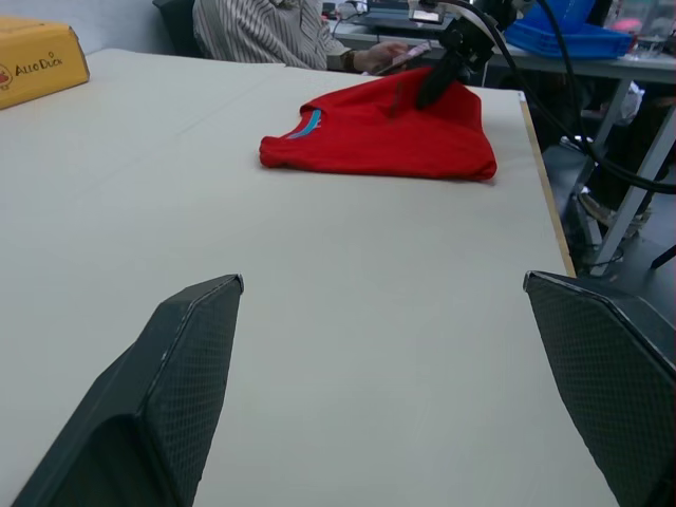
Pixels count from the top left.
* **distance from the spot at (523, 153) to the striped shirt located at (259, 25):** 719 mm.
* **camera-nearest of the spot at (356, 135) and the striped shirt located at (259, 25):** The spot at (356, 135).
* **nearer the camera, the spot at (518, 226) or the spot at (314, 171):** The spot at (518, 226).
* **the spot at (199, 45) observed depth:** 960 mm.
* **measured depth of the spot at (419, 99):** 489 mm.
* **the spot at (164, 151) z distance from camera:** 429 mm.
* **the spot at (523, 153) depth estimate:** 451 mm.
